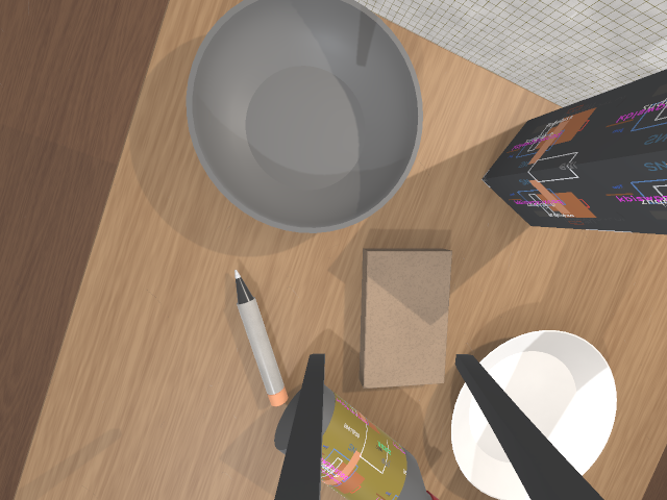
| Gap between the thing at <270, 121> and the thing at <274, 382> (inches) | 2 inches |
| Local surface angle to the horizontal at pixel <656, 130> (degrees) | 90° |
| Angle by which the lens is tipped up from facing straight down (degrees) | 11° |
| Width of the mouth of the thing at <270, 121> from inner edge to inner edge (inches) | 7 inches |
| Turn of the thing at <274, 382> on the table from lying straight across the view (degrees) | 74° |
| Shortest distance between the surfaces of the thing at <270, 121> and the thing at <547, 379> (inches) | 8 inches |
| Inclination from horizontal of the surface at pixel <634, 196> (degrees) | 90° |
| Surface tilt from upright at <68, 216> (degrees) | 90° |
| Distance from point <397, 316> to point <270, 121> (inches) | 8 inches |
